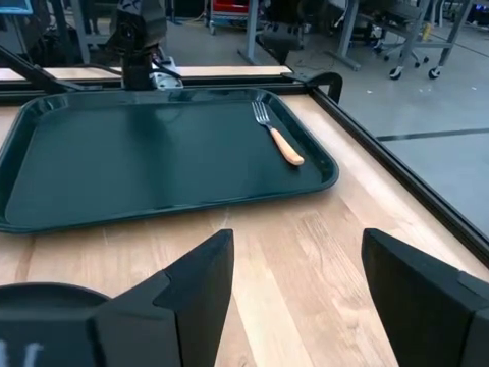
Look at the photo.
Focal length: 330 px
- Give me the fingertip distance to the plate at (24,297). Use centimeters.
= 28.0
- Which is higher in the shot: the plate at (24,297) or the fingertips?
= the fingertips
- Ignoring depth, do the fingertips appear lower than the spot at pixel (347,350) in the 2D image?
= no
